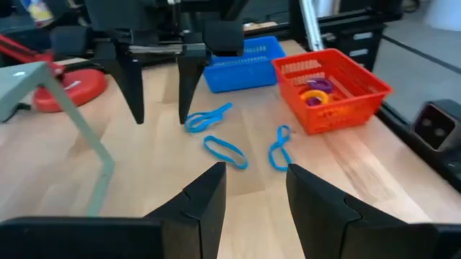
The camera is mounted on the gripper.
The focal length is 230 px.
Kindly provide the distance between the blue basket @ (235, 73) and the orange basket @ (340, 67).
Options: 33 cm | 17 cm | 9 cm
17 cm

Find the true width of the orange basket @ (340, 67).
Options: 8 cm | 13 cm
13 cm

